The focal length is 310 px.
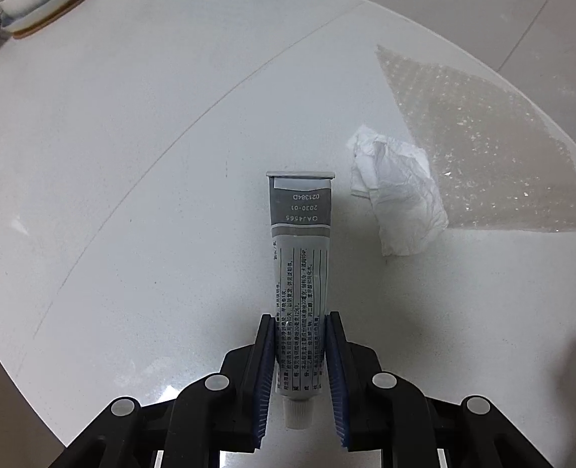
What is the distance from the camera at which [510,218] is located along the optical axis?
20.9 cm

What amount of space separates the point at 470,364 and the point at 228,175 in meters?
0.209

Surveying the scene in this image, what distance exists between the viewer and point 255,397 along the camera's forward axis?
0.072 metres

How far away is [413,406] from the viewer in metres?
0.061

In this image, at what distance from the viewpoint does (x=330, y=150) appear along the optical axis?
21.8 centimetres

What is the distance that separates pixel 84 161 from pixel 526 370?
1.258 ft

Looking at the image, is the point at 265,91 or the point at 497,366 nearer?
the point at 497,366

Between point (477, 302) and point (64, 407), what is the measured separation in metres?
0.295

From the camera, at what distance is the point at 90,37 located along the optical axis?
0.274 metres

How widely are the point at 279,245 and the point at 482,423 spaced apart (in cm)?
9.7

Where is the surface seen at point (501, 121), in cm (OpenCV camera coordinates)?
(21.9, -12.1, 25.0)

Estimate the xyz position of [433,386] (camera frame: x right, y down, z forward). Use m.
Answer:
(0.092, 0.095, 0.163)

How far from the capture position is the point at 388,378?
0.240 ft

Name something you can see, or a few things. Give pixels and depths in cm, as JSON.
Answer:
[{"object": "crumpled white tissue", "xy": [396, 193], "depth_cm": 18.0}, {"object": "grey ointment tube", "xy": [299, 243], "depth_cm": 12.5}]

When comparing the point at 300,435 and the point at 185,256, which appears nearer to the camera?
the point at 300,435

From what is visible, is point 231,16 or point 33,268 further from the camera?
point 231,16

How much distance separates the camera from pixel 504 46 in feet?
0.817

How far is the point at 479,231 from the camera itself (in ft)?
0.666
